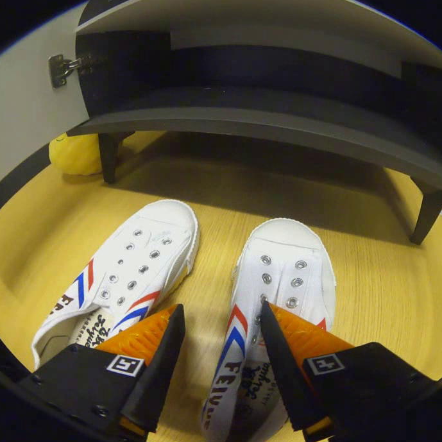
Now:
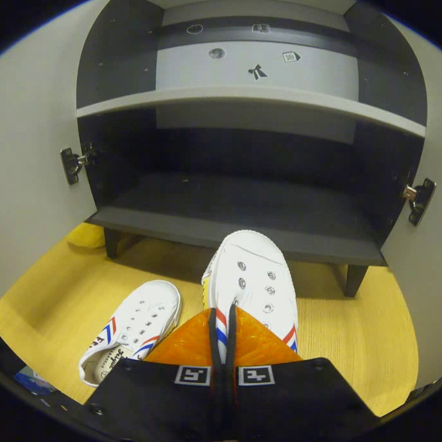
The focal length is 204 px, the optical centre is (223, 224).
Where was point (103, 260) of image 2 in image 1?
[99, 187]
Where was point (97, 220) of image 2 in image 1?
[88, 126]
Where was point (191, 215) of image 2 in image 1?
[218, 106]
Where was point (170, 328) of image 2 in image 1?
[179, 278]
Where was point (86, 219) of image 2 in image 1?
[74, 127]
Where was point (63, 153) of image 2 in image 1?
[53, 59]
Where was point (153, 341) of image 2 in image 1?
[148, 303]
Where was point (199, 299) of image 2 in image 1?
[225, 230]
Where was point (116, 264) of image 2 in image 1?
[114, 190]
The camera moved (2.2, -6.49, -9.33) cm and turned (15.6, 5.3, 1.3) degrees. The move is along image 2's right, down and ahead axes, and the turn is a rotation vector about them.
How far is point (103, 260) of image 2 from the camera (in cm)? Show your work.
Same point in image 1: (99, 187)
Lens distortion: too large to triangulate
Depth ≈ 34.9 cm
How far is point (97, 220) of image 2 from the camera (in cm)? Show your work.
Same point in image 1: (88, 126)
Lens distortion: too large to triangulate
Depth ≈ 27.8 cm
